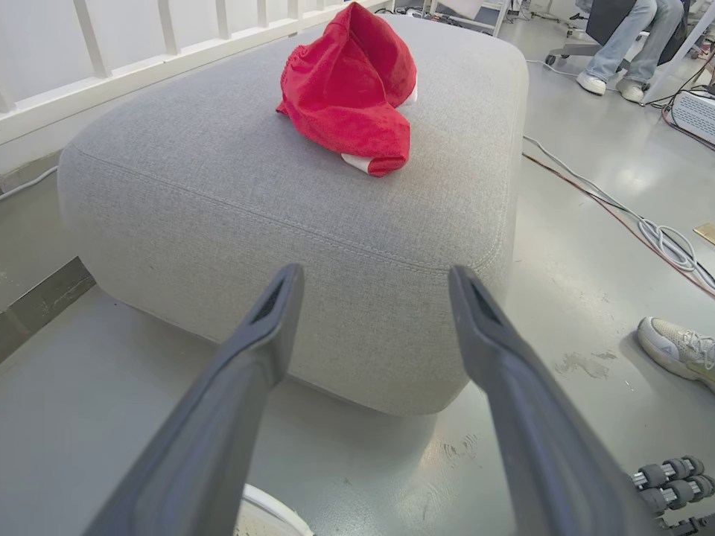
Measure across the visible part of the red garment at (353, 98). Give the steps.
True size ≈ 13.7 cm
Edges: (326, 147), (393, 30)
Apparent size = √((393 - 326)² + (147 - 30)²) = 135 px
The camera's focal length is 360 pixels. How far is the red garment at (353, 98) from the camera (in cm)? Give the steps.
Distance = focal length × true size / apparent size = 360 × 13.7 / 135 = 36.5 cm
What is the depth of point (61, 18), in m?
0.72
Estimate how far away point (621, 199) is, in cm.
116.6
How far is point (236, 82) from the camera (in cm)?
48.6
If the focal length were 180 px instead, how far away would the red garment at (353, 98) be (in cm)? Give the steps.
Distance = focal length × true size / apparent size = 180 × 13.7 / 135 = 18.3 cm
